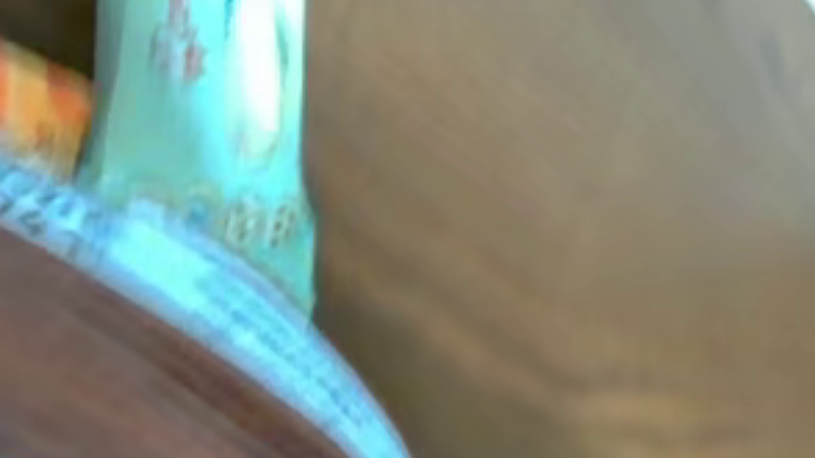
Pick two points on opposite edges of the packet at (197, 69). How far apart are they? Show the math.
Actual size ≈ 5.2 cm
Edge pixels: (99, 69), (304, 71)
Apparent size = √((304 - 99)² + (71 - 69)²) = 205 px
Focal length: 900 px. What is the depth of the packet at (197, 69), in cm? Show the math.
Distance = focal length × actual size / apparent size = 900 × 5.2 / 205 = 22.8 cm
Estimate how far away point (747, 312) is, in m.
0.474
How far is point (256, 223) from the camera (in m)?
0.227
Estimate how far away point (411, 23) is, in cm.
32.1
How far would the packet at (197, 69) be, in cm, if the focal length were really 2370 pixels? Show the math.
Distance = focal length × actual size / apparent size = 2370 × 5.2 / 205 = 60.1 cm
